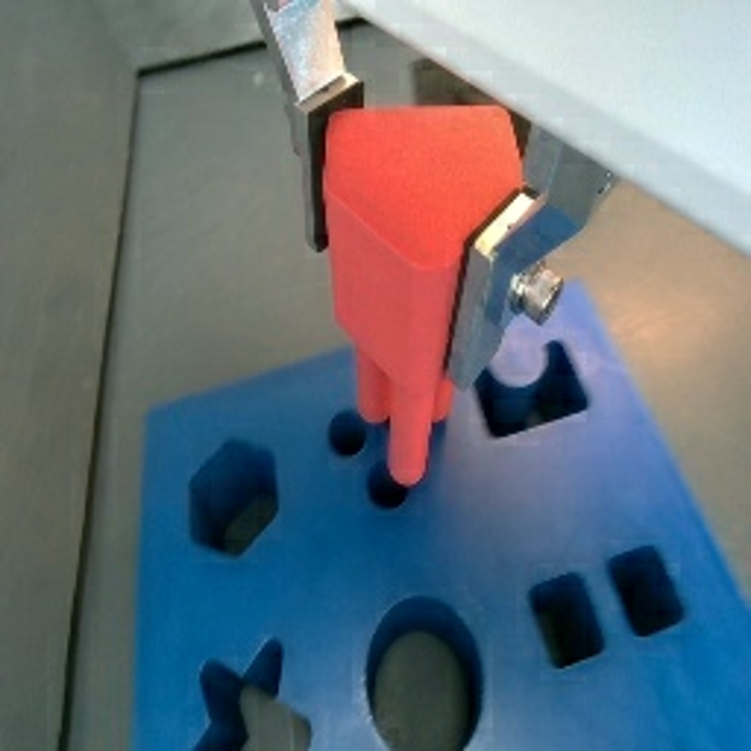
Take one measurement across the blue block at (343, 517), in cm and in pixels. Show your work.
Real size ≈ 23.8 cm
Endpoints: (142, 517), (699, 517)
Size in pixels = 699 - 142 = 557 px
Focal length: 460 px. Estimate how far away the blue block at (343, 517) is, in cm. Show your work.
Depth = focal length × real size / size in pixels = 460 × 23.8 / 557 = 19.7 cm
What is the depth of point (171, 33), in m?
0.46
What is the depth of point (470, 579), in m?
0.18
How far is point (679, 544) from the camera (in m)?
0.18
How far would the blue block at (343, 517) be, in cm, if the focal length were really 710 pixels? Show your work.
Depth = focal length × real size / size in pixels = 710 × 23.8 / 557 = 30.3 cm
